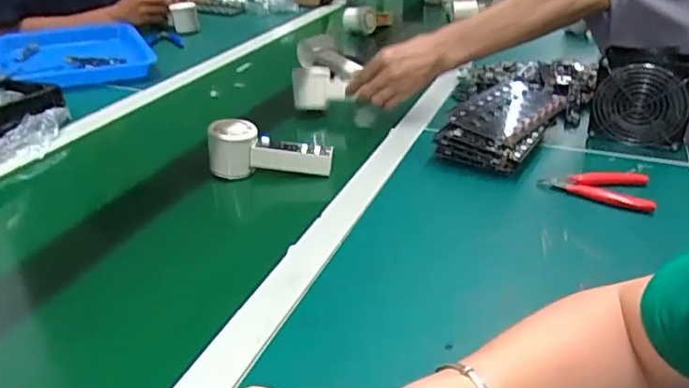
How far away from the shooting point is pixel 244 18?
61.15 inches

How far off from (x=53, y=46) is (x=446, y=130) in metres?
0.945

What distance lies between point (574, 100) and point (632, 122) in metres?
0.138

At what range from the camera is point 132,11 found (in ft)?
4.411

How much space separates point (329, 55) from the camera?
1093 mm

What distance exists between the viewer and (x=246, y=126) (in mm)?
701

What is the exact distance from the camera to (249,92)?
1059mm

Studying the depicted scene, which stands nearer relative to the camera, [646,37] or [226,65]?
[646,37]

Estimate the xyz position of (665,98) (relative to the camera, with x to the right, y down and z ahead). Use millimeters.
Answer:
(408, -121, 735)

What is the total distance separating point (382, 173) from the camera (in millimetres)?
738

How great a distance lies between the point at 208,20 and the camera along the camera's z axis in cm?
152.1

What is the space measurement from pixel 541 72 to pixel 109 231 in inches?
26.92

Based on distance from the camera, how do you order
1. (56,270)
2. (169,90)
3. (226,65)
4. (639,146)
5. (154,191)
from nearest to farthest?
(56,270) → (154,191) → (639,146) → (169,90) → (226,65)

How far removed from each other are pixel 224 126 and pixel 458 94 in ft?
1.423

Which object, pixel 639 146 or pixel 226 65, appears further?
pixel 226 65

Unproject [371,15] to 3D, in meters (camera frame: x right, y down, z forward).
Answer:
(0.060, -0.404, 1.331)

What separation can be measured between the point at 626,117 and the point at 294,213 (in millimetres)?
453

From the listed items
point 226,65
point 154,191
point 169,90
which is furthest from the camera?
point 226,65

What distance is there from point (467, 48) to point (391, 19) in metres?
0.710

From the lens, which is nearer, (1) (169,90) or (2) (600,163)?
(2) (600,163)

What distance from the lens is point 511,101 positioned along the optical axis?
32.40 inches

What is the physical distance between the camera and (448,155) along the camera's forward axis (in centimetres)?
72.2

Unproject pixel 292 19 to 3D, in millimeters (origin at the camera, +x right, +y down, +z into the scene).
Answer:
(-138, -468, 1582)
